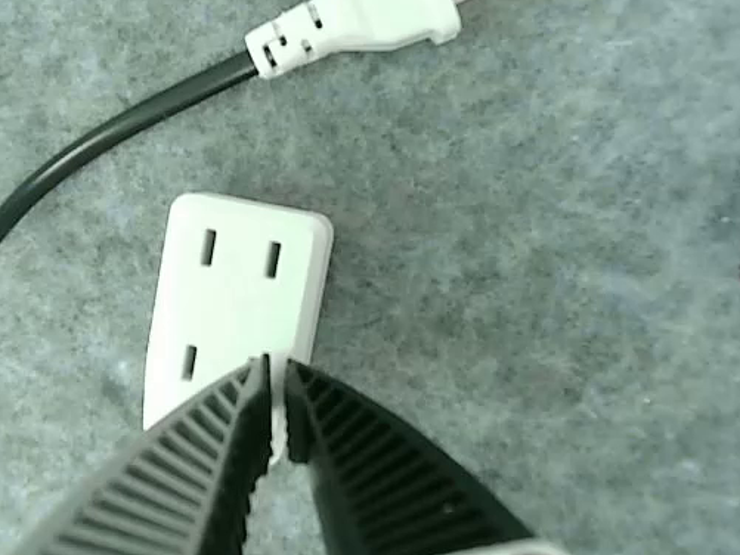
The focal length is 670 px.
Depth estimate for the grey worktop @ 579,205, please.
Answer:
about 13.6 cm
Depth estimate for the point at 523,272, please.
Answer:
about 13.7 cm
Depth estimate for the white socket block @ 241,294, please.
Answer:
about 12.2 cm
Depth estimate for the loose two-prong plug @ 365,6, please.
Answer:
about 12.3 cm
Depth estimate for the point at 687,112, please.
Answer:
about 13.3 cm
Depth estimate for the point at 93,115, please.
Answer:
about 13.9 cm
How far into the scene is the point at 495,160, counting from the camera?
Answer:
about 13.6 cm
